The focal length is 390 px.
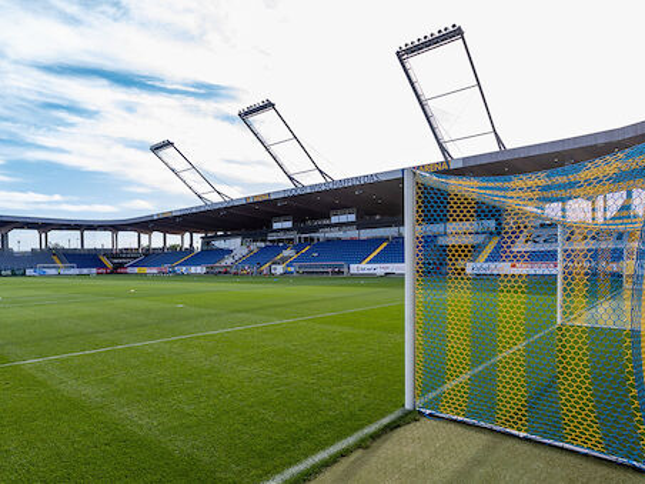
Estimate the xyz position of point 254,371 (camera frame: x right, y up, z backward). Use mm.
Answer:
(-786, -1518, -4635)

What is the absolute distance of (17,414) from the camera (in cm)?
352

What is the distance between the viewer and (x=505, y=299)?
36.9ft

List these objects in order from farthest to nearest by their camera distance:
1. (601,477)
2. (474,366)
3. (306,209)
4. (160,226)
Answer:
(160,226), (306,209), (474,366), (601,477)

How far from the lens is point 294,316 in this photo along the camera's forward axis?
9160mm

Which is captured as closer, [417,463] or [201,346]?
[417,463]

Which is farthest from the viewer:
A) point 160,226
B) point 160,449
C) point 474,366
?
point 160,226

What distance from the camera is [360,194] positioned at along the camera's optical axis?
3233 centimetres

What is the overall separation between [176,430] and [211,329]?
4.67 meters

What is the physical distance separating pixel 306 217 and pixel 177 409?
132 feet

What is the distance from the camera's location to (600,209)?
5597 mm

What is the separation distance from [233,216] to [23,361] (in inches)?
1561

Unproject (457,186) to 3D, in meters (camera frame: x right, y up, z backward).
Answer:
(1.40, 0.58, -4.03)

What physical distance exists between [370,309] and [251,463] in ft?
26.4

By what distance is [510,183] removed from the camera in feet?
13.6

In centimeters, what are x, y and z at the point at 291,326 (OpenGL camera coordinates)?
(-59, -166, -778)

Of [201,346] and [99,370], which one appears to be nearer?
[99,370]

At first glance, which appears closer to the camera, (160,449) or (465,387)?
(160,449)

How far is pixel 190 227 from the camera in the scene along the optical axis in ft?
178

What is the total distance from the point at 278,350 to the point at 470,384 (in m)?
2.73

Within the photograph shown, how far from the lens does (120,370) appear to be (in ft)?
16.0

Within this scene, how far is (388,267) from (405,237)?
2658 cm

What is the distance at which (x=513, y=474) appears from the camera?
7.83 feet
